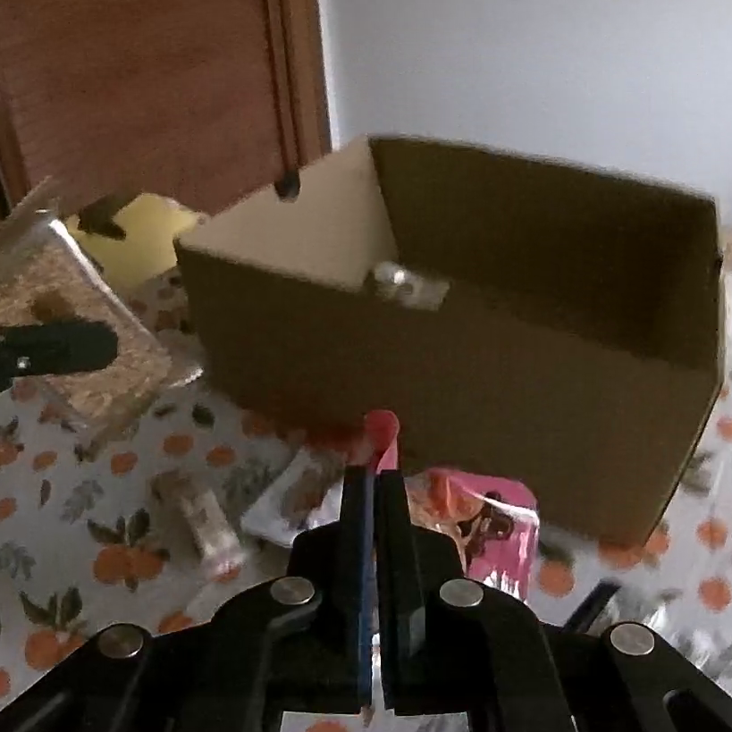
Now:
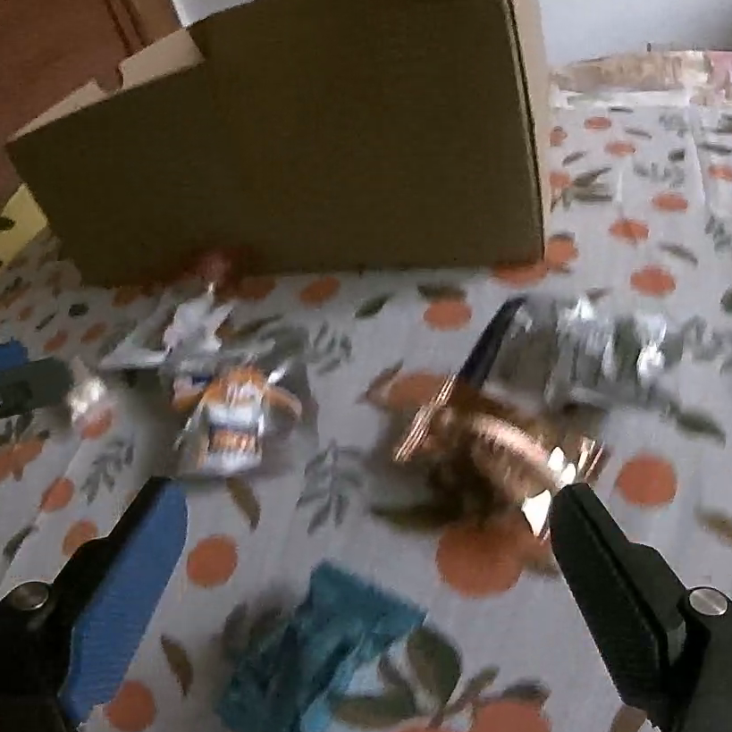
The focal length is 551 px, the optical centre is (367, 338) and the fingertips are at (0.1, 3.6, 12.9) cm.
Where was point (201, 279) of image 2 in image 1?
[347, 458]
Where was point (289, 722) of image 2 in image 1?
out of view
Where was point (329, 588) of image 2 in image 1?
out of view
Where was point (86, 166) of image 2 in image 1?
[250, 307]
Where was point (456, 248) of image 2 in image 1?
[576, 511]
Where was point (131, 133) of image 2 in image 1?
[306, 310]
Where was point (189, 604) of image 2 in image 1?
out of view
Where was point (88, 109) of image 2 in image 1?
[274, 273]
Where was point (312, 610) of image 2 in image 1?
out of view
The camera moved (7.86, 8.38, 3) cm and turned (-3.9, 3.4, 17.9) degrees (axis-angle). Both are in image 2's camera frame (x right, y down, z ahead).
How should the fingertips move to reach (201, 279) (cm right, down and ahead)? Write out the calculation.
Match in image 1: (347, 458)
Lens distortion: small
Corrected for the turn = (347, 458) rotated by (3.9, -3.4, -17.9) degrees = (347, 425)
Shift in x = 347 - 201 = 146 px
Pixels from centre = 347 - 367 = -20 px
Depth = (focal length * move right - pixels from centre * move ahead) / shift = (551 * 7.86 - (-20) * 3) / 146 = (4330.86 - (-60)) / 146 = 4390.86 / 146 = 30.1 cm
Right of the camera: about -9.4 cm
Down from the camera: about -3.4 cm
From the fingertips = (right, down, depth) - fingertips = (-9.4, -3.4, 30.1) - (0.1, 3.6, 12.9) = (-9.5, -7.0, 17.2) cm
Between the fingers? no
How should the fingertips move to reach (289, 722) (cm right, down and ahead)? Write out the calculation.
Match in image 1: out of view, so can't triangulate
Estimated depth: about 11.7 cm
Right of the camera: about -2.0 cm
Down from the camera: about 10.0 cm
From the fingertips = (right, down, depth) - fingertips = (-2.0, 10.0, 11.7) - (0.1, 3.6, 12.9) = (-2.1, 6.4, -1.2) cm
Between the fingers? no
